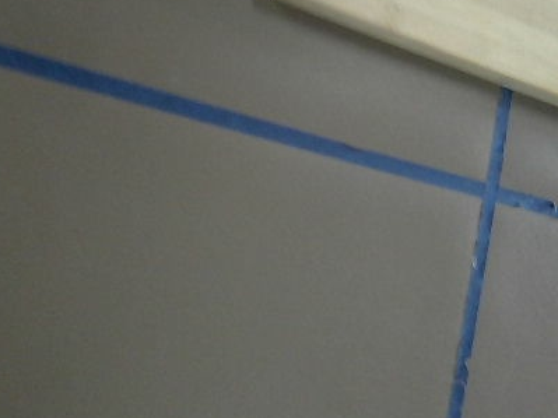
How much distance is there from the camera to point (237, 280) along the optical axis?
1.096ft

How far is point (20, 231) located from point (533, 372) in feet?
0.989

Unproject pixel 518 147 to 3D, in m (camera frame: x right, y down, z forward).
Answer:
(0.143, -0.037, 0.381)

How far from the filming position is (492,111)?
37.4 cm

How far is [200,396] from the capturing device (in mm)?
333

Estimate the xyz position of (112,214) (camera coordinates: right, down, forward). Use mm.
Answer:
(-78, 2, 314)

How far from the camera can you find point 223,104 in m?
0.325

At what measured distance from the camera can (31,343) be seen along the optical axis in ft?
1.010

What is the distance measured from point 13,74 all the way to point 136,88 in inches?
2.10

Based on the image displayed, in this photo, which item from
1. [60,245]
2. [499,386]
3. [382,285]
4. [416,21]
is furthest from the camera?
[499,386]

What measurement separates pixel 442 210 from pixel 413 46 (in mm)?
94

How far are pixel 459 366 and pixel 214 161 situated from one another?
0.610ft

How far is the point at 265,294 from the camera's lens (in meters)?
0.339

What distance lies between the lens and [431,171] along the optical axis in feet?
1.188

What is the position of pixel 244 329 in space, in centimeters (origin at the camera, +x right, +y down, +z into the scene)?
(-1.7, 6.1, 33.7)

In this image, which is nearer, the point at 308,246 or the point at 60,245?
the point at 60,245

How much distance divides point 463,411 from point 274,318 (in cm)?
13.2

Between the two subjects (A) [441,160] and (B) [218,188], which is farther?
(A) [441,160]

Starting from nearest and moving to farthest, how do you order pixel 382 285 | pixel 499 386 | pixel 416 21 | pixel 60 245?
1. pixel 60 245
2. pixel 416 21
3. pixel 382 285
4. pixel 499 386

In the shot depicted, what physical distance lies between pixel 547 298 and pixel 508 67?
0.146 meters

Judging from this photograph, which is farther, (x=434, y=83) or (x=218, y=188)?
(x=434, y=83)

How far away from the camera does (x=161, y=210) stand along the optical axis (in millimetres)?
320

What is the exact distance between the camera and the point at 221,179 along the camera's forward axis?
0.328m
